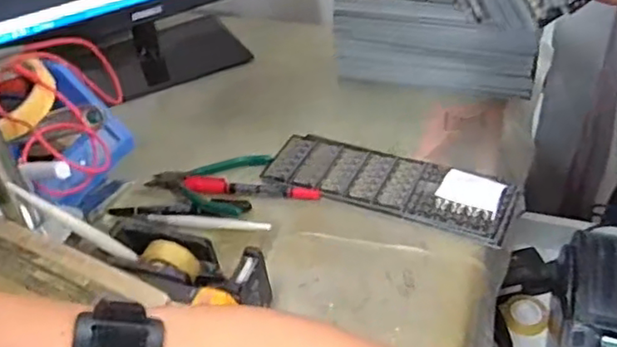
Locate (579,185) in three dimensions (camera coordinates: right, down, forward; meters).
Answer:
(0.518, 0.023, 1.190)

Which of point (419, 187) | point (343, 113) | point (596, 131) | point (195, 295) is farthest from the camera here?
point (596, 131)

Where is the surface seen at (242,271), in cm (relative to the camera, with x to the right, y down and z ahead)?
(-4.8, 7.1, 45.2)

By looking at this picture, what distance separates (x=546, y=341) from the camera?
70.4 cm

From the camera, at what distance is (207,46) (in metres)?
0.870

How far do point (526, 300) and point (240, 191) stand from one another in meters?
0.367

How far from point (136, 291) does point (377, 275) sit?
211mm

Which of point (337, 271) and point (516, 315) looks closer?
point (337, 271)

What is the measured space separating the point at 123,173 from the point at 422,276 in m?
0.348

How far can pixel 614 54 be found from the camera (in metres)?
1.067

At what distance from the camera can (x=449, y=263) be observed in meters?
0.530

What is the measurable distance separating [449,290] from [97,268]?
0.275 m

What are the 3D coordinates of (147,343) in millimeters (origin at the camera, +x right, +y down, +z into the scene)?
(-66, 70, 257)

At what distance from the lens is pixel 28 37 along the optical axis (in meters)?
0.714

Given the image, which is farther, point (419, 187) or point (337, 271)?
point (419, 187)

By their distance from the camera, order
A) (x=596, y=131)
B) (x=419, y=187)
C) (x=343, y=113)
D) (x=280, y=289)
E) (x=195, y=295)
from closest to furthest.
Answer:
1. (x=195, y=295)
2. (x=280, y=289)
3. (x=419, y=187)
4. (x=343, y=113)
5. (x=596, y=131)

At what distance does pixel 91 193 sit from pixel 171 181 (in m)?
0.079

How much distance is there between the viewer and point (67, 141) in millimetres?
594

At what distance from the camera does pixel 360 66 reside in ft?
2.421

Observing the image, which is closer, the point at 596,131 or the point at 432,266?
the point at 432,266

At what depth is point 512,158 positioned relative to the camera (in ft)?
2.139

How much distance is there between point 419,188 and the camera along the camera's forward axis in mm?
589

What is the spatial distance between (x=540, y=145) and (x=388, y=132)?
0.672 metres
